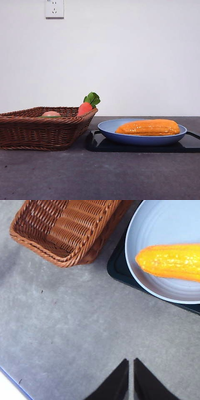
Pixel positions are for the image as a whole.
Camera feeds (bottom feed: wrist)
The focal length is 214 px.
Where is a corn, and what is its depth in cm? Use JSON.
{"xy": [193, 263], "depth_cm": 24.4}
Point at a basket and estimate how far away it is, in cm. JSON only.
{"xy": [65, 228], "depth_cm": 40.3}
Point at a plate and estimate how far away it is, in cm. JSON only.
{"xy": [188, 297], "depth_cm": 26.3}
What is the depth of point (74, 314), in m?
0.347
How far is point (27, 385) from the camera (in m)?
0.343
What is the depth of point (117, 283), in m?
0.331
